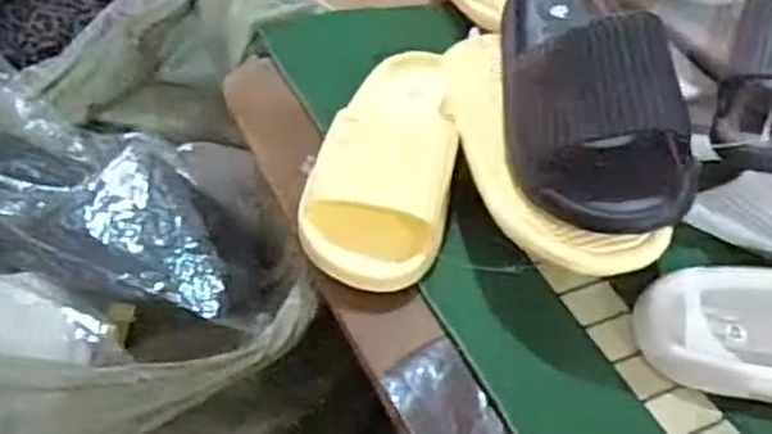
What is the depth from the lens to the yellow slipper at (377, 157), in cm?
61.2
